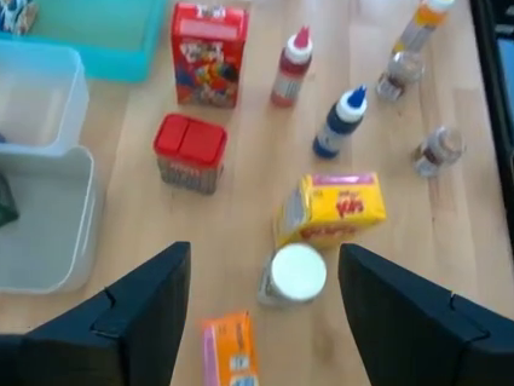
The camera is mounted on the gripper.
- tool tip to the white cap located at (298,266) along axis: 18.1cm
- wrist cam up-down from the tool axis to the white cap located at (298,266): down 11.0cm
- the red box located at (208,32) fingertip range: 32.1cm
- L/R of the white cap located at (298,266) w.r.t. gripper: right
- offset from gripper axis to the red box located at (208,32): left 2.9cm / up 7.2cm
